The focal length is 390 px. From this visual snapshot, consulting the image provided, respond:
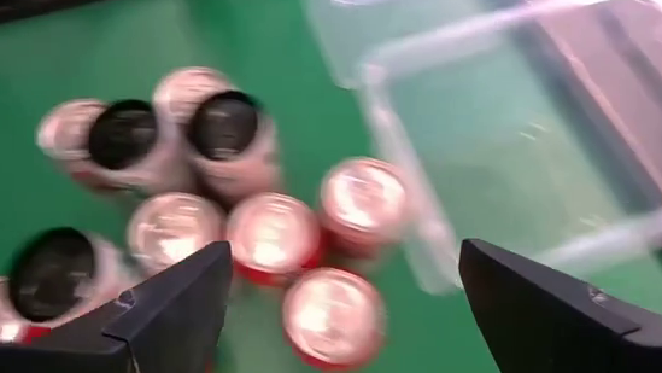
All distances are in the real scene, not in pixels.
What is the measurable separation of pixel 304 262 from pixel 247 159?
76 mm

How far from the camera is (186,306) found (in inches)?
3.00

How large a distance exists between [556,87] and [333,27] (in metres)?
0.275

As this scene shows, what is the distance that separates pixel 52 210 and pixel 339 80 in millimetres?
341

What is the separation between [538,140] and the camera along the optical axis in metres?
0.431

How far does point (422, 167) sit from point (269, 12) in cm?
28.8

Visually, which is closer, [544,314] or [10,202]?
[544,314]

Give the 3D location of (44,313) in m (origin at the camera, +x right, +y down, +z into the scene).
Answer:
(-0.158, 0.070, 0.208)

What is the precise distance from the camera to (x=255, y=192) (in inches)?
11.36

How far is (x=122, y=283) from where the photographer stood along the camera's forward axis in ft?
0.768

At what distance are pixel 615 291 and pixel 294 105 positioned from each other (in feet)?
1.212

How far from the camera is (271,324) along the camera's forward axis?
0.350 meters

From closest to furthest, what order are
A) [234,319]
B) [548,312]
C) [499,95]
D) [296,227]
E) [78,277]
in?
[548,312], [78,277], [296,227], [234,319], [499,95]

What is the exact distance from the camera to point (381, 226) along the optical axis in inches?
10.48

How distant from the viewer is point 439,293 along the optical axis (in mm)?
361

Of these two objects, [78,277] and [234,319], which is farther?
[234,319]

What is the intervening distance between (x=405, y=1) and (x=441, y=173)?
252 millimetres

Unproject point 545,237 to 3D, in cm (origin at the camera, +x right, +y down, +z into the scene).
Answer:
(21.0, 5.0, 38.6)

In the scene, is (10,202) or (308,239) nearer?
(308,239)

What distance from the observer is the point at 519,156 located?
42.3cm

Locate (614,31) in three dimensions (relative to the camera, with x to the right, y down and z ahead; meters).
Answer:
(0.270, -0.147, 0.382)

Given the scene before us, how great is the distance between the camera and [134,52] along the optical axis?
0.485 metres

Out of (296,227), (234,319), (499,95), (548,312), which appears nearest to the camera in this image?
(548,312)
